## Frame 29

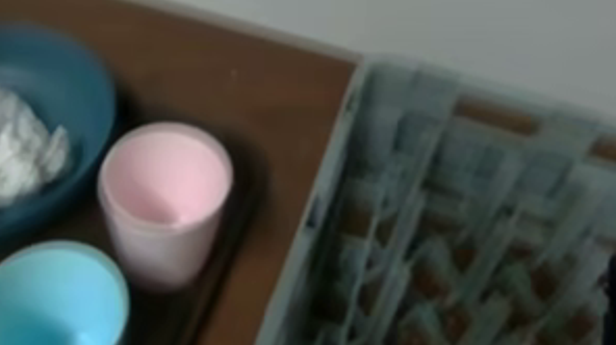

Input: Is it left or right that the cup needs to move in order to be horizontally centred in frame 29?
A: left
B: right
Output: B
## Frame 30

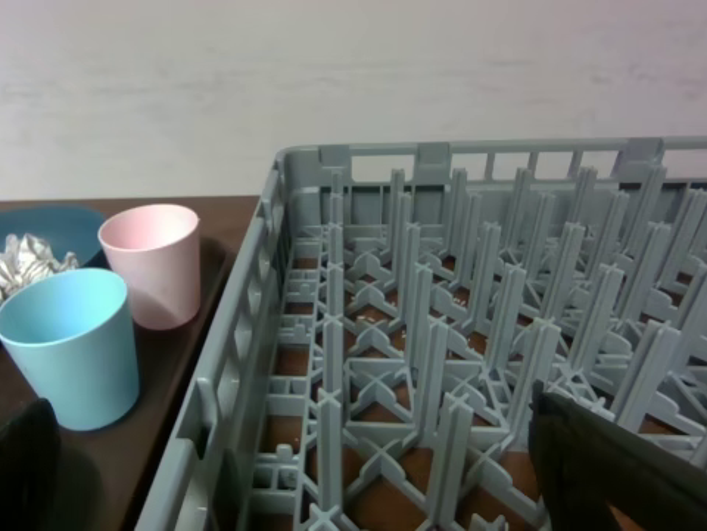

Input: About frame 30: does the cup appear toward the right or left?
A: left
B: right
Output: A
